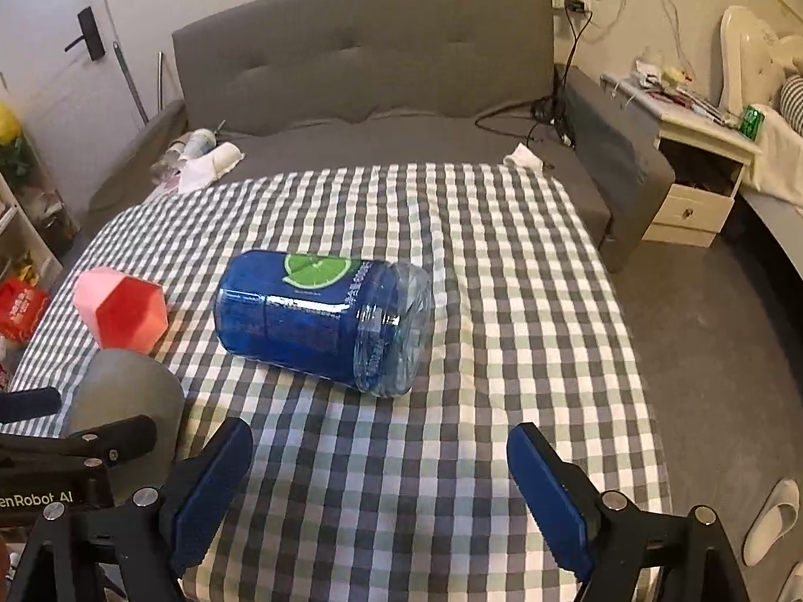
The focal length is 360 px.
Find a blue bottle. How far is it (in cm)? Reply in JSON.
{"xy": [346, 320], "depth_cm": 16.0}
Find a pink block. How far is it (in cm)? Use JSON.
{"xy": [121, 310], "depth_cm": 21.2}
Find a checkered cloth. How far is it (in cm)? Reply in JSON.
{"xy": [382, 520], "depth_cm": 16.2}
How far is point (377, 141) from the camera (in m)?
0.831
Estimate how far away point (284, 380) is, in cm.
21.6
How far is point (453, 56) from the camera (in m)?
0.783
